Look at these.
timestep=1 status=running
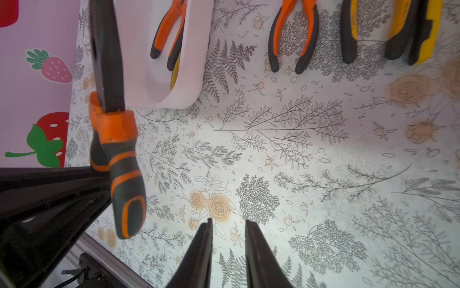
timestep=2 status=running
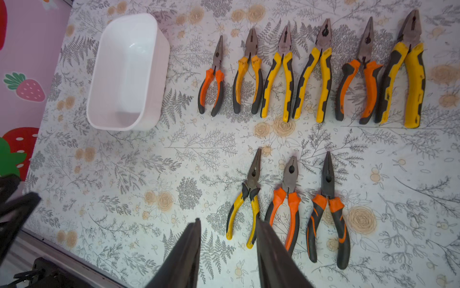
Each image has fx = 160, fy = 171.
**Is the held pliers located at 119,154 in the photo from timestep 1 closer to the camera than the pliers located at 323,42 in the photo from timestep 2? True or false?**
True.

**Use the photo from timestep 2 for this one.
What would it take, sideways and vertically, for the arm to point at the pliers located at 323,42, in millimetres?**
right 172, up 106

